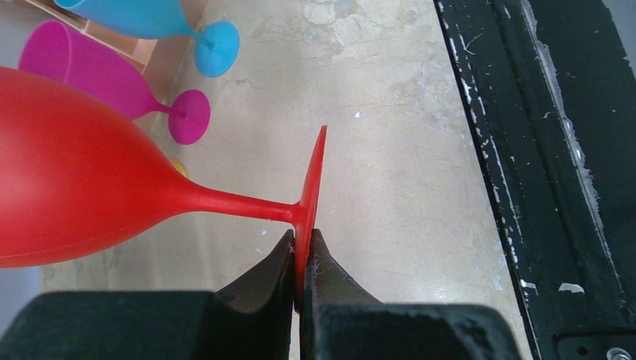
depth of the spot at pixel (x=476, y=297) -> Maybe 272 millimetres.
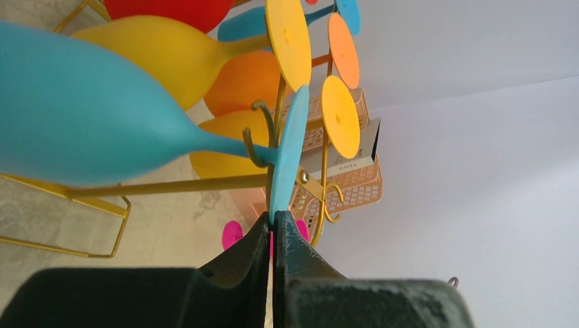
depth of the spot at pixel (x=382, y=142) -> Maybe 1031 millimetres.
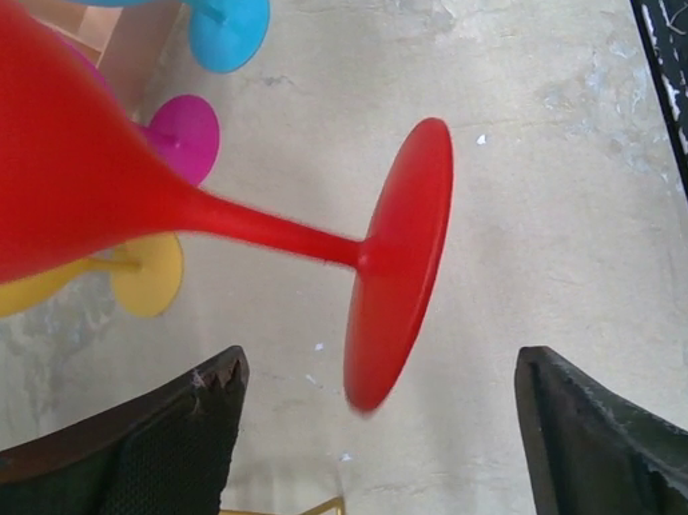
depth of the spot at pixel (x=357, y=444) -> Maybe 356 millimetres.
